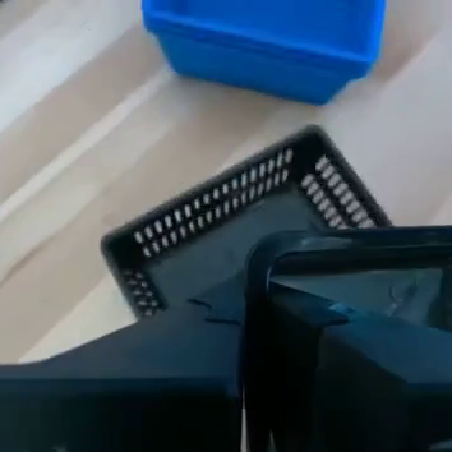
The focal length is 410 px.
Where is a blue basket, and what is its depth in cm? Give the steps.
Location: (286, 49)
Endpoints: (164, 51), (378, 51)
Apparent span = 378 − 164 = 214 px
True span ≈ 14.8 cm
Depth = focal length × true span ÷ apparent span = 410 × 14.8 ÷ 214 = 28.4 cm
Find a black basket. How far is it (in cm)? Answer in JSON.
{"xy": [295, 189], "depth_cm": 30.9}
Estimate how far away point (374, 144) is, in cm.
33.1
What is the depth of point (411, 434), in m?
0.037
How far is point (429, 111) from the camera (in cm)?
34.3
